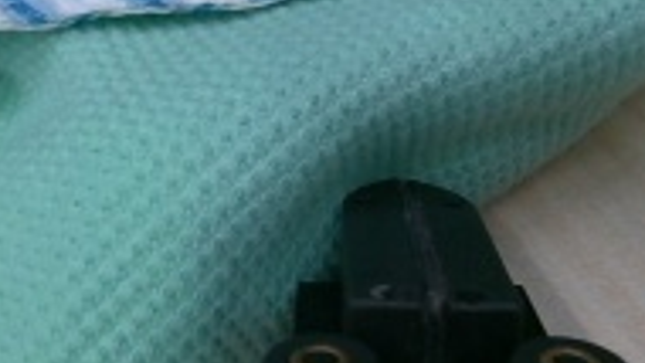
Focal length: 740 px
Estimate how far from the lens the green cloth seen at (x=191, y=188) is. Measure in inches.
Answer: Roughly 3.0 inches from the viewpoint.
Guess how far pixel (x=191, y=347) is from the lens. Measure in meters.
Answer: The camera is 0.079 meters from pixel (x=191, y=347).
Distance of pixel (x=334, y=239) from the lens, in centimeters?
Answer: Roughly 9.1 centimeters from the viewpoint.
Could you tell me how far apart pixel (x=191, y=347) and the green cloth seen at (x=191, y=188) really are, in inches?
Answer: 0.7 inches
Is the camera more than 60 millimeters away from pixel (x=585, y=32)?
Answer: yes
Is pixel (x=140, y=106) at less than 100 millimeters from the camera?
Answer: yes
